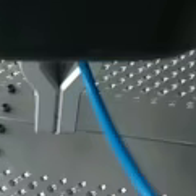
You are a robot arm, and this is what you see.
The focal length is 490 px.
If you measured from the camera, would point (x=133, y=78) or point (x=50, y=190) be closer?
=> Point (x=50, y=190), I think.
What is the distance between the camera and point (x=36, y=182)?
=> The camera is 50.5 cm from point (x=36, y=182).
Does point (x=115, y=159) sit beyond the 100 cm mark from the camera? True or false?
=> false
